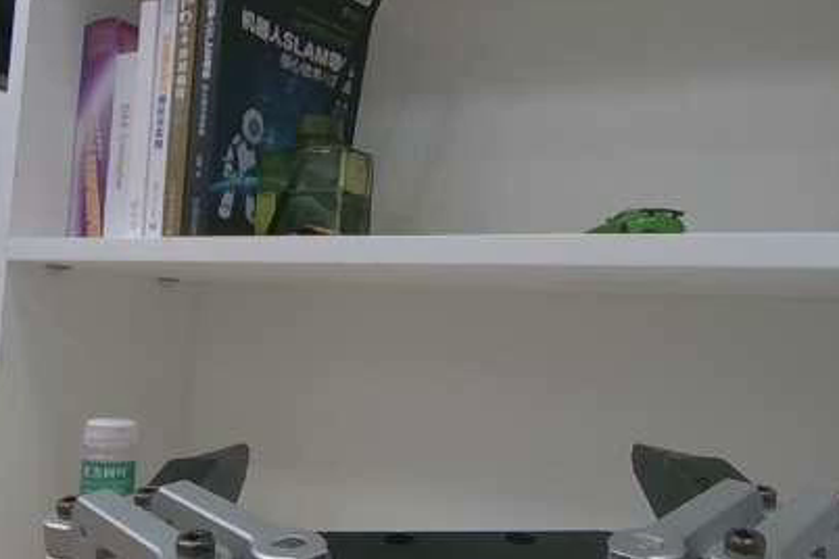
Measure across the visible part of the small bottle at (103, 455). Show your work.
Real size ≈ 3.9 cm
Edge pixels: (81, 454), (133, 457)
Apparent size = sqrt((133 - 81)^2 + (457 - 454)^2) = 52 px
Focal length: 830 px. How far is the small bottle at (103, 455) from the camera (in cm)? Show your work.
Depth = focal length * real size / apparent size = 830 * 3.9 / 52 = 62.2 cm
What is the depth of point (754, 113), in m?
0.65
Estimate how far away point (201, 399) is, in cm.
86.5
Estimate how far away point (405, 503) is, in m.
0.75
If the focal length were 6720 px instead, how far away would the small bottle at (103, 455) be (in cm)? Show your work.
Depth = focal length * real size / apparent size = 6720 * 3.9 / 52 = 504.0 cm
